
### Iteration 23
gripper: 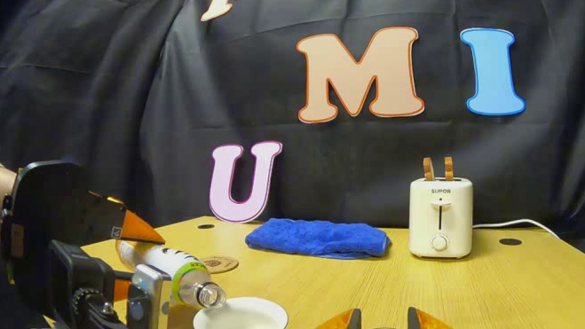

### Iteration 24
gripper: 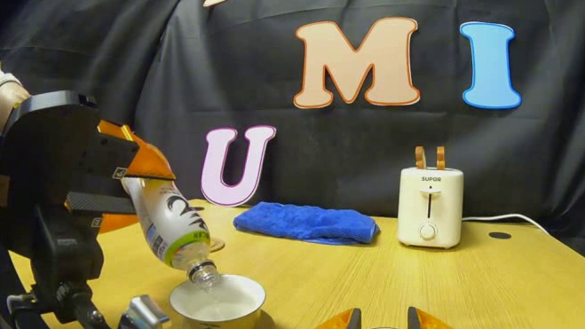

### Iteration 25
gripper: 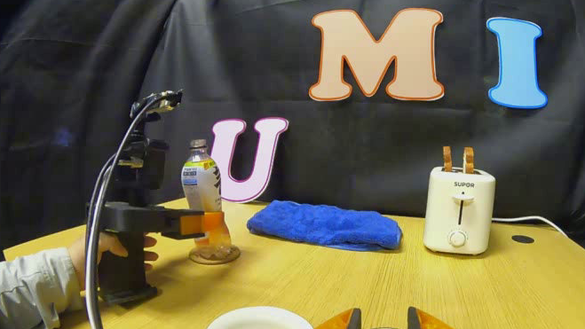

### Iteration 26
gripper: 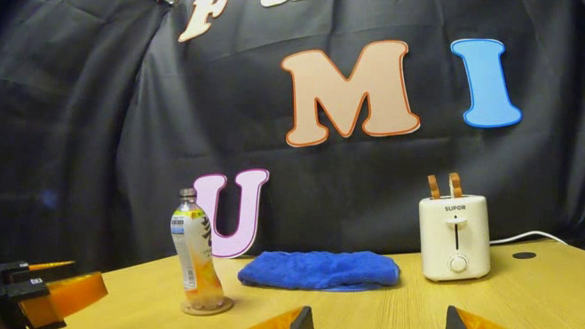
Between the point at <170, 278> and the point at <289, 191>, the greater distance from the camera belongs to the point at <289, 191>.
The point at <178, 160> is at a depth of 41.4 inches.
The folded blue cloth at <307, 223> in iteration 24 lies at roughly 25.8 inches from the camera.
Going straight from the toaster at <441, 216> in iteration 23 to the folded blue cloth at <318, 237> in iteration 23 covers 11.5 inches.
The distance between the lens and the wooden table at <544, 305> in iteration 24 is 8.2 inches.
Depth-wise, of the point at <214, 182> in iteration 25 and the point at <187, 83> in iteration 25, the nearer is the point at <214, 182> in iteration 25.
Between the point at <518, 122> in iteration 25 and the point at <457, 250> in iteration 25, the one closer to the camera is the point at <457, 250> in iteration 25.
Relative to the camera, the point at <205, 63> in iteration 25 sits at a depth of 40.4 inches.
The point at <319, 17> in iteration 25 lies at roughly 31.6 inches from the camera.
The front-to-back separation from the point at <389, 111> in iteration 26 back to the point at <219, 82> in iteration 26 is 8.8 inches.
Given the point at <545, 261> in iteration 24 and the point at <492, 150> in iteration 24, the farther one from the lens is the point at <492, 150> in iteration 24.
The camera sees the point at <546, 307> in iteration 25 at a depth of 8.7 inches.
